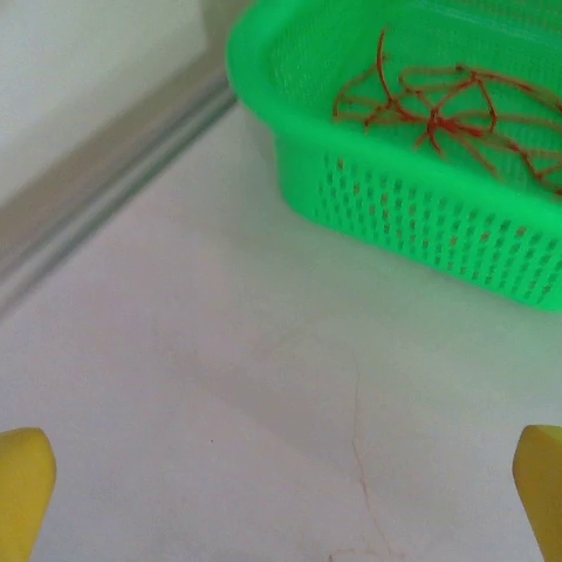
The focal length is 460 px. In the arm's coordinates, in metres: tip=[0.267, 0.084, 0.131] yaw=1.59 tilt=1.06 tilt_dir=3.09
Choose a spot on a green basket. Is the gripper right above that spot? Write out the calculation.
Green basket: pixel (543, 251)
Spot straight below the gripper: (248, 526)
Gap right in the picture ≈ 0.120 m
Gap up in the picture ≈ 0.096 m
Picture right, in the arm's axes = (cos(yaw), sin(yaw)) = (cos(1.59), sin(1.59)) = (-0.019, 1.000)
Picture up, in the arm's axes = (-sin(yaw), cos(yaw)) = (-1.000, -0.019)
Move = gap right × picture right + gap up × picture up = 0.120 × (-0.019, 1.000) + 0.096 × (-1.000, -0.019) = (-0.098, 0.118) m
New position = tip + move = (0.267, 0.084) + (-0.098, 0.118) = (0.169, 0.202) m
Distance to move = √((-0.098)² + 0.118²) = 0.153 m
Lined up (within 0.02 m)? 0.153 ≥ 0.02, so no
